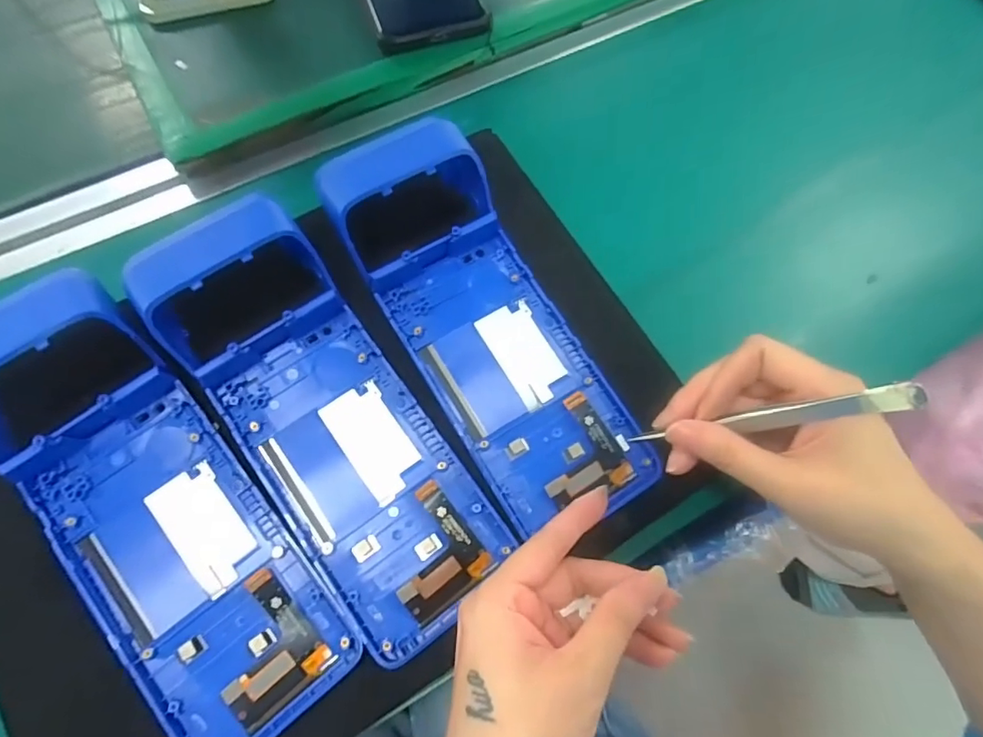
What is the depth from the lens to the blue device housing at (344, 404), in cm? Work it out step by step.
Opposite edges: (179, 229), (452, 624)
Actual size across the line of sight ~ 22.2 cm
Size in the image = sqrt((452 - 179)**2 + (624 - 229)**2) = 480 px
Focal length ~ 540 px
Depth = focal length * actual size / size in the image = 540 * 22.2 / 480 = 25.0 cm
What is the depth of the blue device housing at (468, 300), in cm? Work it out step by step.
Opposite edges: (380, 135), (609, 515)
Actual size across the line of sight ~ 22.1 cm
Size in the image = sqrt((609 - 380)**2 + (515 - 135)**2) = 444 px
Depth = focal length * actual size / size in the image = 540 * 22.1 / 444 = 26.9 cm
